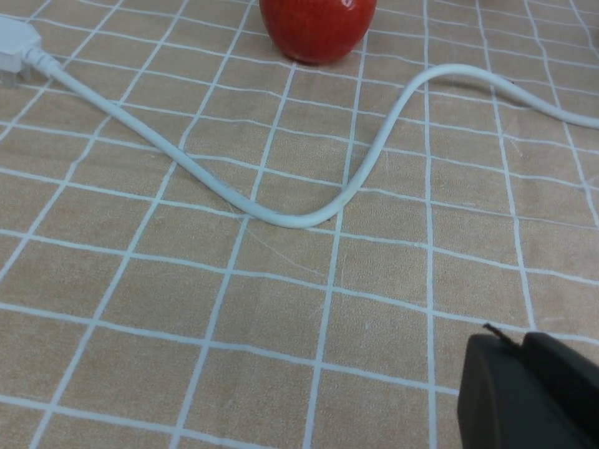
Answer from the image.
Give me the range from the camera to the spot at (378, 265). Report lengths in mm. 267
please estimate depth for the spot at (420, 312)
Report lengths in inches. 9.9
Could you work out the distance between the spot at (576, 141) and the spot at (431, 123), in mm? 98
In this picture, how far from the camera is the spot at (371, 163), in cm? 31.7
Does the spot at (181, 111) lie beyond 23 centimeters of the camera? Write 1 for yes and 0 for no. 1
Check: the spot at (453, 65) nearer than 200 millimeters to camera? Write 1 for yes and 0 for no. 0
